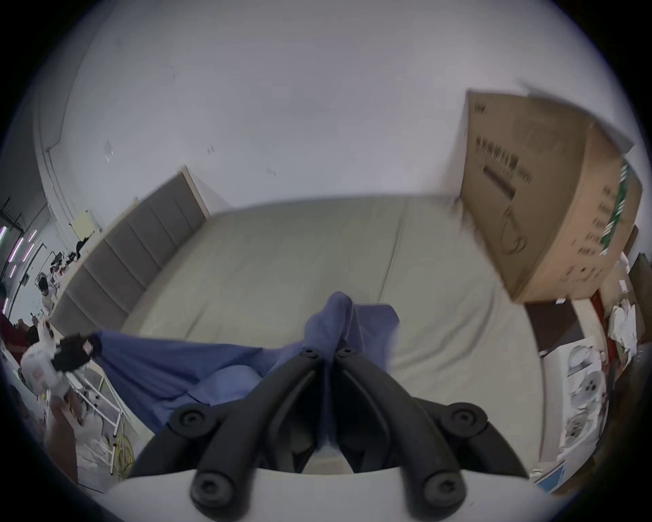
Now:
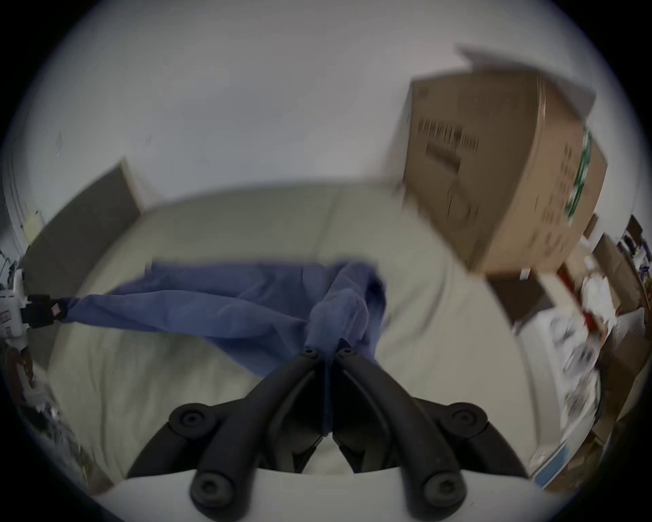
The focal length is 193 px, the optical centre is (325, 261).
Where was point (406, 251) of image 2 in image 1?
[461, 276]
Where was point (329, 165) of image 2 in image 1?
[391, 180]
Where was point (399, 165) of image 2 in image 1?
[457, 180]
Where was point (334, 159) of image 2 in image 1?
[396, 175]
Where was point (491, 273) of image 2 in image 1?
[530, 302]
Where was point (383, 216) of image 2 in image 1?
[443, 239]
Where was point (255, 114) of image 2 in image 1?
[318, 130]
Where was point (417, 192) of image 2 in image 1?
[473, 211]
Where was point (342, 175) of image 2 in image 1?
[404, 189]
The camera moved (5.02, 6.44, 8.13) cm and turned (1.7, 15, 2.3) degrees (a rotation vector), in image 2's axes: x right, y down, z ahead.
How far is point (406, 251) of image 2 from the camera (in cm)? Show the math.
Match in image 1: (461, 276)
Lens distortion: too large to triangulate
Depth by eye ≈ 43.0 cm
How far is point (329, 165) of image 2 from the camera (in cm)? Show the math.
Match in image 1: (391, 180)
Lens distortion: too large to triangulate
Depth by eye ≈ 76.6 cm
